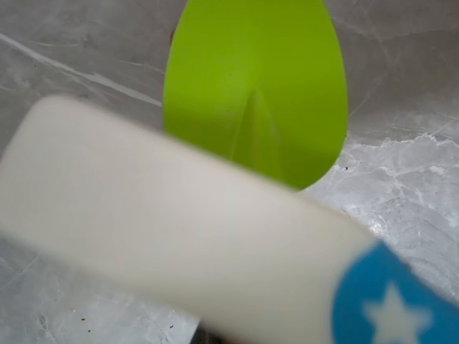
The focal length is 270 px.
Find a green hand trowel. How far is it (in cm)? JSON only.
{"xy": [256, 101], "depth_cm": 10.4}
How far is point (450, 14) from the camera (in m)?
0.22
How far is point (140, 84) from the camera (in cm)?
19.1
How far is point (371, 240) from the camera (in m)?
0.06
